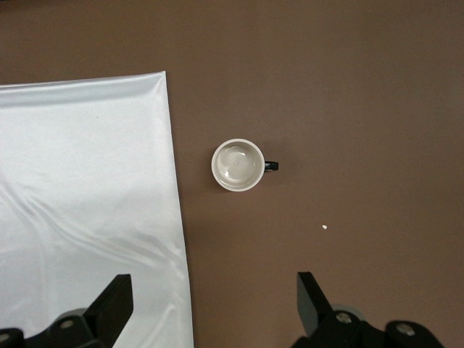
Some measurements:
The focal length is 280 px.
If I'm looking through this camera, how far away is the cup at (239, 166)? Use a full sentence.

The range from the camera to the cup at (239, 166) is 0.588 m.

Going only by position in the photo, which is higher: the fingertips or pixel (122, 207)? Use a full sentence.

Pixel (122, 207) is higher in the photo.

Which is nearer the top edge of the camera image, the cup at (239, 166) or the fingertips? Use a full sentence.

The cup at (239, 166) is closer to the top edge than the fingertips.

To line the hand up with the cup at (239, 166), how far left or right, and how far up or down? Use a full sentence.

In its own frame, the gripper should go toward the cup at (239, 166) by 0.027 m to the right and 0.029 m up.

